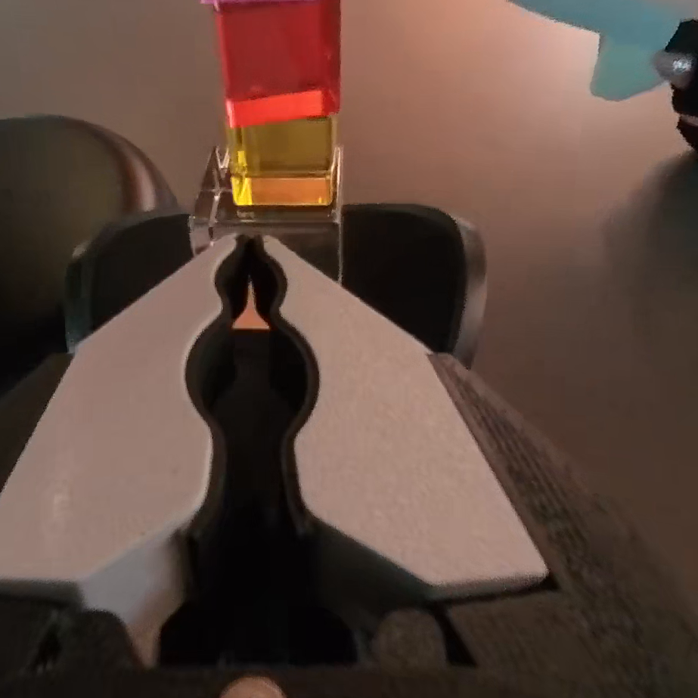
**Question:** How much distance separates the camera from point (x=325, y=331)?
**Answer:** 10.3 cm.

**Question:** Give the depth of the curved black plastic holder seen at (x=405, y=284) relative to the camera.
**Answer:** 17.3 cm.

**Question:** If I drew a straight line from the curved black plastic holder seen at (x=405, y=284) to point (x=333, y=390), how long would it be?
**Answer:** 8.7 cm.

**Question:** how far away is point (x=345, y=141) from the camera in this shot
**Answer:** 36.0 cm.

